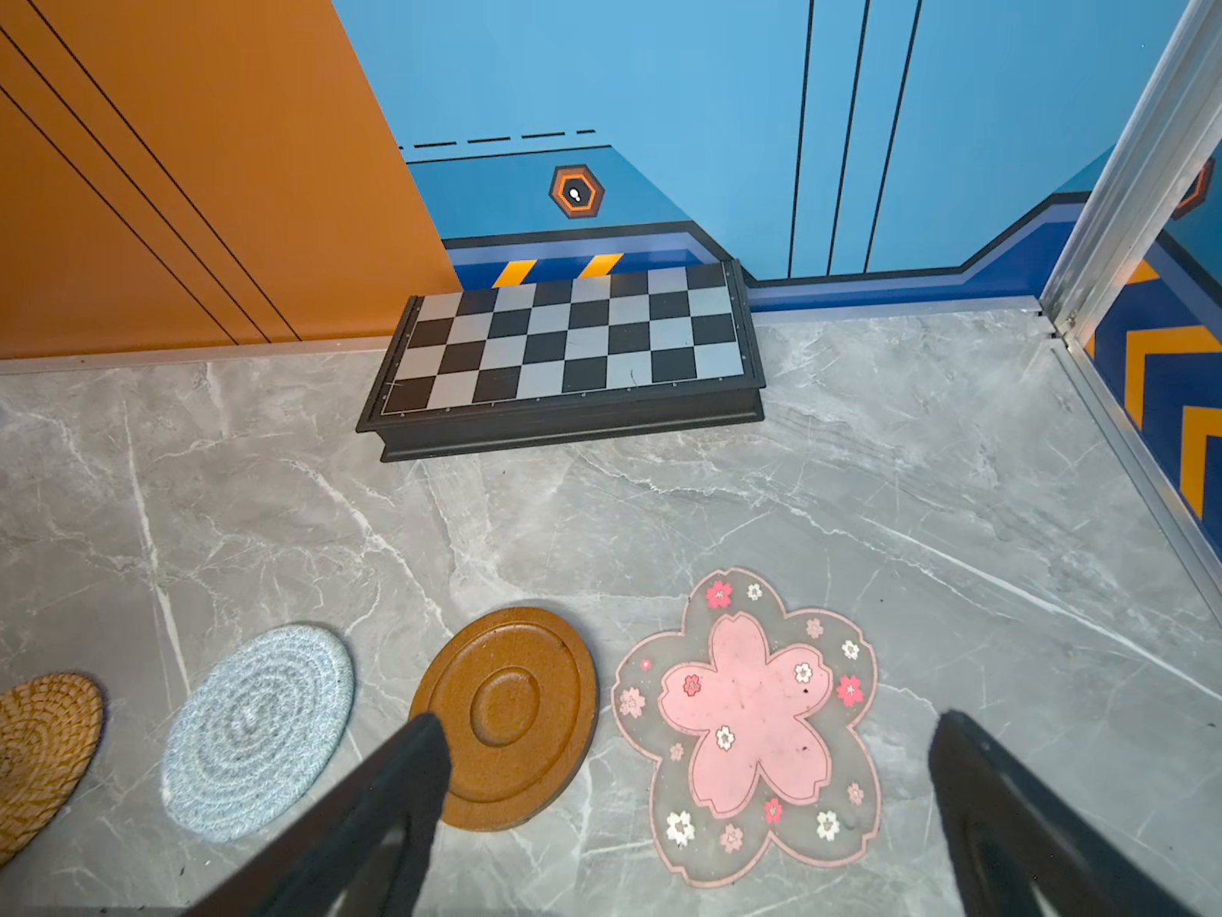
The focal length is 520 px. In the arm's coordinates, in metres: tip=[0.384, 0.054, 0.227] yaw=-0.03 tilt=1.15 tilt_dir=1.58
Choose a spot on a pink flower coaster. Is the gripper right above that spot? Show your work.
Pink flower coaster: at (742, 695)
Spot straight below the gripper: (719, 836)
Error right in the image ~ 0.016 m
Error up in the image ~ 0.063 m
Image right, in the arm's axes = (cos(yaw), sin(yaw)) = (cos(-0.03), sin(-0.03)) = (1.000, -0.030)
Image up, in the arm's axes = (-sin(yaw), cos(yaw)) = (0.030, 1.000)
Move = error right * image right + error up * image up = 0.016 * (1.000, -0.030) + 0.063 * (0.030, 1.000) = (0.018, 0.063) m
New position = tip + move = (0.384, 0.054) + (0.018, 0.063) = (0.402, 0.117) m
Distance to move = sqrt(0.018**2 + 0.063**2) = 0.066 m
Lined up (within 0.02 m)? 0.066 >= 0.02, so no
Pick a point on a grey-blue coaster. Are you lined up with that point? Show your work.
Grey-blue coaster: at (264, 717)
Spot straight below the gripper: (719, 836)
Error right in the image ~ -0.269 m
Error up in the image ~ 0.056 m
Image right, in the arm's axes = (cos(yaw), sin(yaw)) = (cos(-0.03), sin(-0.03)) = (1.000, -0.030)
Image up, in the arm's axes = (-sin(yaw), cos(yaw)) = (0.030, 1.000)
Move = error right * image right + error up * image up = -0.269 * (1.000, -0.030) + 0.056 * (0.030, 1.000) = (-0.267, 0.064) m
New position = tip + move = (0.384, 0.054) + (-0.267, 0.064) = (0.117, 0.118) m
Distance to move = sqrt((-0.267)**2 + 0.064**2) = 0.275 m
Lined up (within 0.02 m)? 0.275 >= 0.02, so no
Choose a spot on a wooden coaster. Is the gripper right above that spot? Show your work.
Wooden coaster: at (509, 685)
Spot straight below the gripper: (719, 836)
Error right in the image ~ -0.123 m
Error up in the image ~ 0.070 m
Image right, in the arm's axes = (cos(yaw), sin(yaw)) = (cos(-0.03), sin(-0.03)) = (1.000, -0.030)
Image up, in the arm's axes = (-sin(yaw), cos(yaw)) = (0.030, 1.000)
Move = error right * image right + error up * image up = -0.123 * (1.000, -0.030) + 0.070 * (0.030, 1.000) = (-0.121, 0.074) m
New position = tip + move = (0.384, 0.054) + (-0.121, 0.074) = (0.263, 0.128) m
Distance to move = sqrt((-0.121)**2 + 0.074**2) = 0.142 m
Lined up (within 0.02 m)? 0.142 >= 0.02, so no
